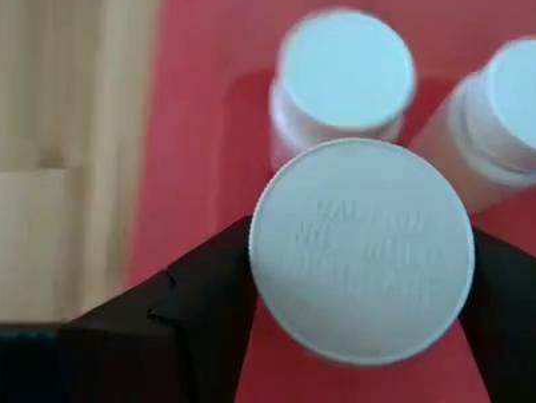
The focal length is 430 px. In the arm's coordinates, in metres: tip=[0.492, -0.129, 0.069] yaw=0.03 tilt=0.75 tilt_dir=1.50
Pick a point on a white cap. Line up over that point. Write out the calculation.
White cap: pixel (363, 250)
Going straight down, the gripper lands at: (360, 241)
Error right in the picture ≈ -0.004 m
Error up in the picture ≈ -0.007 m
Picture right, in the arm's axes = (cos(yaw), sin(yaw)) = (cos(0.03), sin(0.03)) = (1.000, 0.030)
Picture up, in the arm's axes = (-sin(yaw), cos(yaw)) = (-0.030, 1.000)
Move = error right × picture right + error up × picture up = -0.004 × (1.000, 0.030) + (-0.007) × (-0.030, 1.000) = (-0.004, -0.007) m
Target = tip + move = (0.492, -0.129) + (-0.004, -0.007) = (0.488, -0.136) m
Length of the move = √((-0.004)² + (-0.007)²) = 0.008 m
Lined up before moving (within 0.02 m)? 0.008 < 0.02, so yes
